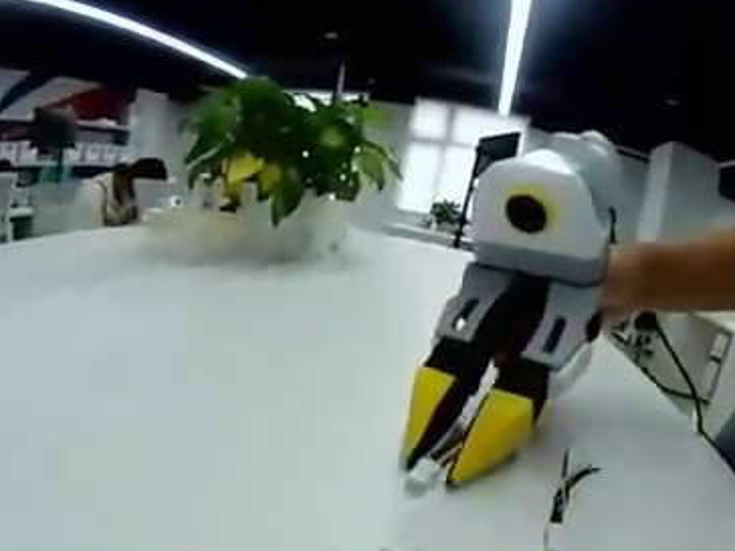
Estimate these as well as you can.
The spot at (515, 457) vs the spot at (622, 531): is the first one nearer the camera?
No

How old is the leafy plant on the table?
I can't tell the plant's age from a photo.

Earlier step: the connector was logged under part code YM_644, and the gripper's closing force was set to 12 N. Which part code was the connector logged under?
The connector was logged under part code YM_644.

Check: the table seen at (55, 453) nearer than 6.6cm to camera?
No

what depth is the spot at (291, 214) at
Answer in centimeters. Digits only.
66

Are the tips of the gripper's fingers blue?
No, the gripper's fingertips are yellow.

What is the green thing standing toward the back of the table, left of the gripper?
A leafy potted plant.

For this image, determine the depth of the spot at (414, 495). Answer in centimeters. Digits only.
16

